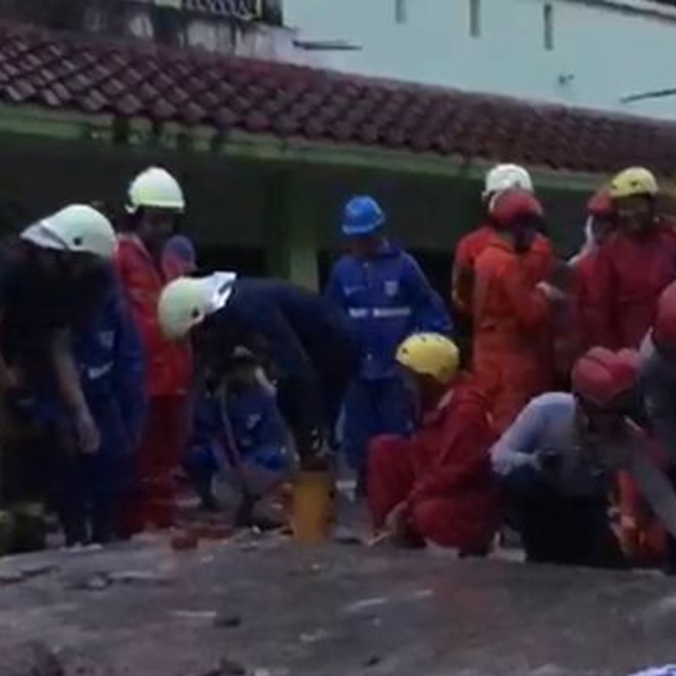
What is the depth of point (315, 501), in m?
8.383
